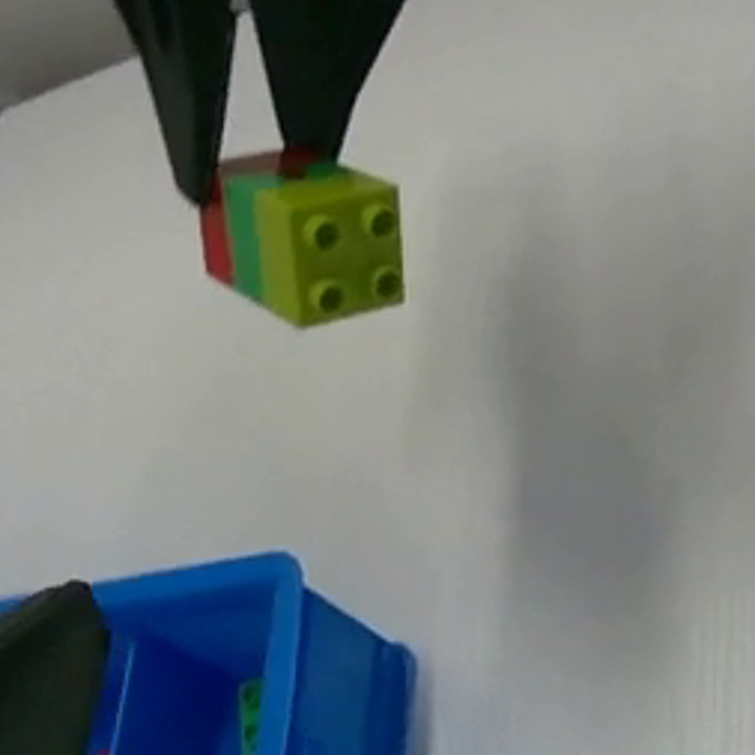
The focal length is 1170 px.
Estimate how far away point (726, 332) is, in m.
0.449
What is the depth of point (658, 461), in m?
0.438
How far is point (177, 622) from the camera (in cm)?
42.8
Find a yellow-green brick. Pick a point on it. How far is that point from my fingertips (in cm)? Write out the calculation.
Where the fingertips would meet: pixel (432, 621), depth ≈ 14.9 cm
Yellow-green brick: pixel (326, 228), depth ≈ 28.4 cm
Ahead = object depth − fingertip depth = 28.4 − 14.9 = 13.5 cm
Right of the fingertips ≈ -3.2 cm
Down from the fingertips ≈ -7.8 cm
Straight-line distance = √(ahead² + right² + down²) = √(13.5² + (-3.2)² + (-7.8)²) = 15.9 cm
